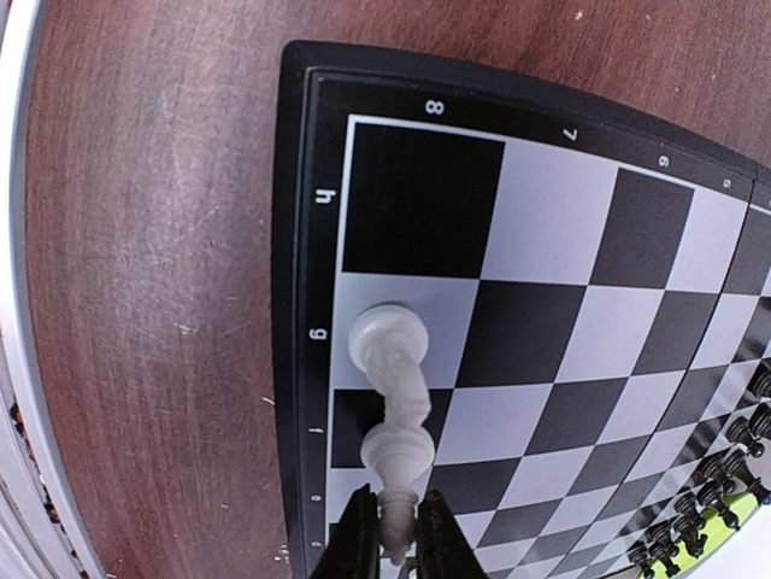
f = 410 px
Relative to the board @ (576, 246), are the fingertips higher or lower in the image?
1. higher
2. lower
2. lower
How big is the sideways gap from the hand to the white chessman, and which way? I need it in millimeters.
Left: 2 mm.
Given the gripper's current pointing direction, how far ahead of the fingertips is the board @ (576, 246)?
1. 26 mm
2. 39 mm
1. 26 mm
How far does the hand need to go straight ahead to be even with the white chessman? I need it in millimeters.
11 mm.
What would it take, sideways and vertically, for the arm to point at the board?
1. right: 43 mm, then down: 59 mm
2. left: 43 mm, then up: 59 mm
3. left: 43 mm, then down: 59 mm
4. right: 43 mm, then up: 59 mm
4. right: 43 mm, then up: 59 mm
